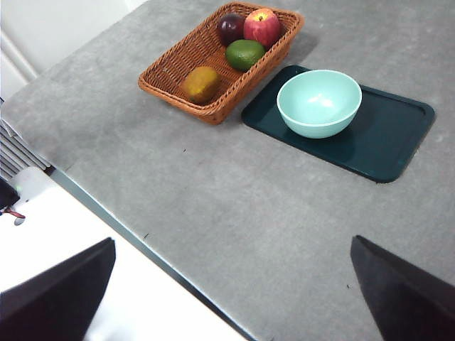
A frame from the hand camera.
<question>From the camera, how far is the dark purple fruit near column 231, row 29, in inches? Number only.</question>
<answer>24</answer>
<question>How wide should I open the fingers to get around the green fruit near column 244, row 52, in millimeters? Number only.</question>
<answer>62</answer>
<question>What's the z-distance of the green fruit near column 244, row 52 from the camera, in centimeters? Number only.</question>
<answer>57</answer>
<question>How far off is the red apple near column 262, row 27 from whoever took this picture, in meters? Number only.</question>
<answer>0.58</answer>
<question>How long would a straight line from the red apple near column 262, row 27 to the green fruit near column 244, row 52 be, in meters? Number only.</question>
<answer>0.06</answer>
